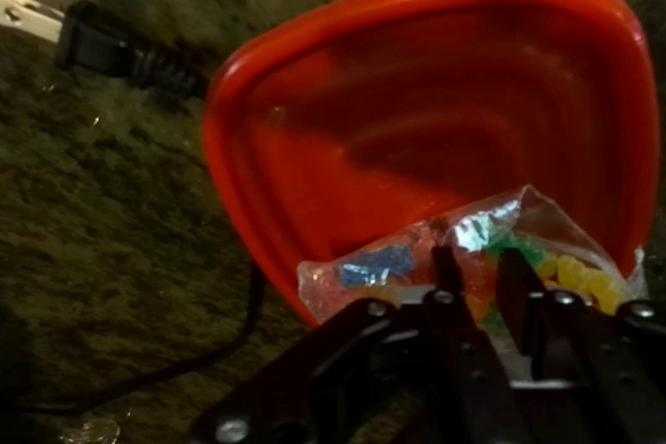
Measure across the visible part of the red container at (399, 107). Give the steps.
True size ≈ 15.1 cm
Edges: (215, 181), (656, 107)
Size in pixels = √((656 - 215)² + (181 - 107)²) = 447 px
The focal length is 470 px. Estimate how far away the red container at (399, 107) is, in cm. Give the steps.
Distance from the camera = focal length × true size / size in pixels = 470 × 15.1 / 447 = 15.9 cm
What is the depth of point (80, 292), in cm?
24.7
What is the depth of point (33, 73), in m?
0.168
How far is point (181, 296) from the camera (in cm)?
24.3
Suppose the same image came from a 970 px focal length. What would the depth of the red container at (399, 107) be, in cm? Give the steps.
Distance from the camera = focal length × true size / size in pixels = 970 × 15.1 / 447 = 32.8 cm
